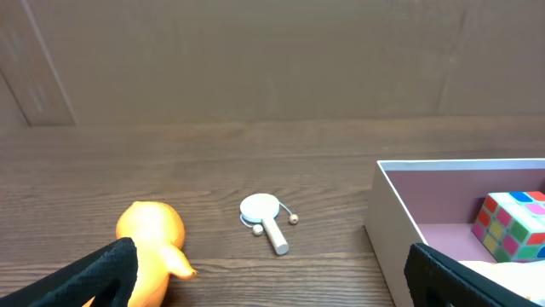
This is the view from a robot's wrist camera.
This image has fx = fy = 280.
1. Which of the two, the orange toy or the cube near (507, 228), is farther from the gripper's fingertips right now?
The cube
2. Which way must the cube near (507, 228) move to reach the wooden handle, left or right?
Left
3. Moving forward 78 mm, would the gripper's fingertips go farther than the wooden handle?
No
